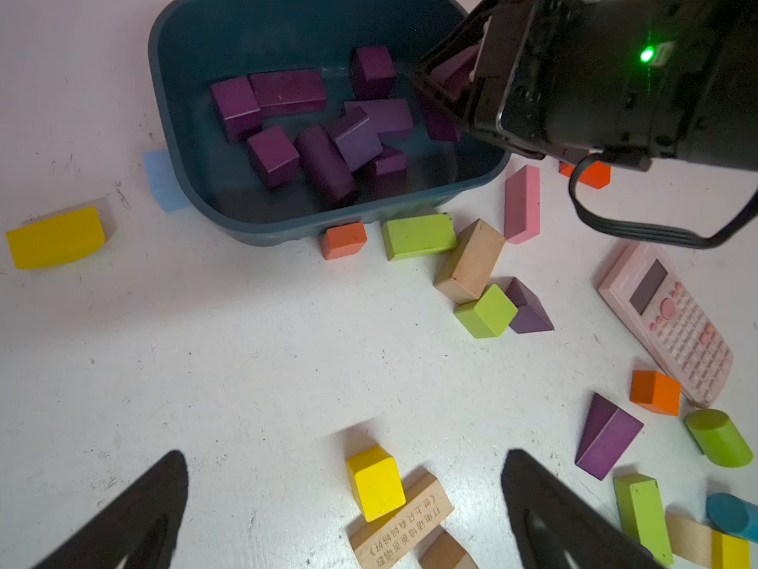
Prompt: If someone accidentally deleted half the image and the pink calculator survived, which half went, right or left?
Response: left

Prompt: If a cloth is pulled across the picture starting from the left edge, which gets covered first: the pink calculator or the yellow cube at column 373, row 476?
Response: the yellow cube

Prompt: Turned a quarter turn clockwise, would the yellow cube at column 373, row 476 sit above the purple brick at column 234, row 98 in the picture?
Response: no

